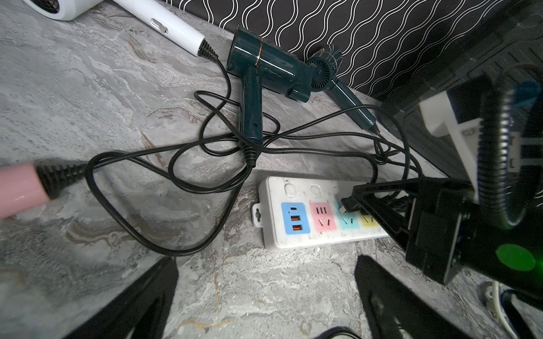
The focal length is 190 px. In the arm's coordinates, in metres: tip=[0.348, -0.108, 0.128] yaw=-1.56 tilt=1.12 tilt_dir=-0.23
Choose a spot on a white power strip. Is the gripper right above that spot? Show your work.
White power strip: pixel (297, 214)
Where the gripper would land: (213, 281)
Error right in the image ≈ 0.081 m
Error up in the image ≈ 0.064 m
Image right, in the arm's axes = (cos(yaw), sin(yaw)) = (cos(-1.56), sin(-1.56)) = (0.011, -1.000)
Image up, in the arm's axes = (-sin(yaw), cos(yaw)) = (1.000, 0.011)
Move = error right × image right + error up × image up = 0.081 × (0.011, -1.000) + 0.064 × (1.000, 0.011) = (0.065, -0.080) m
Target = tip + move = (0.348, -0.108) + (0.065, -0.080) = (0.413, -0.188) m
Distance to move = √(0.065² + (-0.080)²) = 0.103 m
Lined up (within 0.02 m)? 0.103 ≥ 0.02, so no
